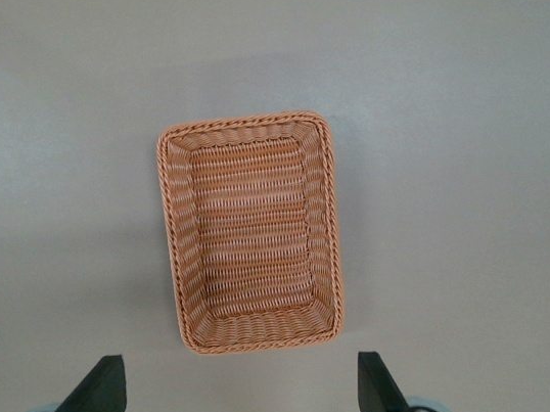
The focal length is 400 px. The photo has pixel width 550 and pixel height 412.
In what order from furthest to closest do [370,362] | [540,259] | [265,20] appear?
[540,259]
[265,20]
[370,362]

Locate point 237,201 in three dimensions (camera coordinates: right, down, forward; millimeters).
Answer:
(-58, -6, 616)

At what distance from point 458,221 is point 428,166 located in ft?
0.331

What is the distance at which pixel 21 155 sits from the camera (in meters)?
0.608

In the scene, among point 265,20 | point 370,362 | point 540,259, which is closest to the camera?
point 370,362

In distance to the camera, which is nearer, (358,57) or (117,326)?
(358,57)

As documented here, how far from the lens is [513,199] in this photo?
2.050 feet

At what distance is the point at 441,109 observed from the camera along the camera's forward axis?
1.997ft

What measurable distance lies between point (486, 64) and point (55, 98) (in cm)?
65.5

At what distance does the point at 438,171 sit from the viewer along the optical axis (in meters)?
0.619

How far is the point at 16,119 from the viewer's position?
60.2cm

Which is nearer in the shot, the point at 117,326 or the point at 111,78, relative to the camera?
the point at 111,78

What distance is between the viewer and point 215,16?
590 mm

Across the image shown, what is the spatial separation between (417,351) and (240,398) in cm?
30.6

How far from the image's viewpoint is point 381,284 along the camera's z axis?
25.08 inches

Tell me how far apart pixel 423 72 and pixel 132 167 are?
0.468 meters

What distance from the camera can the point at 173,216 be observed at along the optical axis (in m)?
0.564

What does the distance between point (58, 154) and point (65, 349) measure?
1.050ft

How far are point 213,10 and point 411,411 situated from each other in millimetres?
607

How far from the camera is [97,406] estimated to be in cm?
12.2

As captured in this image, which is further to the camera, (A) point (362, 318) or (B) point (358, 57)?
(A) point (362, 318)

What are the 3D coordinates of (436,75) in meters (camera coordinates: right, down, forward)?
(0.243, -0.197, 0.603)

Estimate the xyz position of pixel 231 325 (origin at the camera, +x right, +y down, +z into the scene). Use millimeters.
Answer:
(-69, 190, 620)
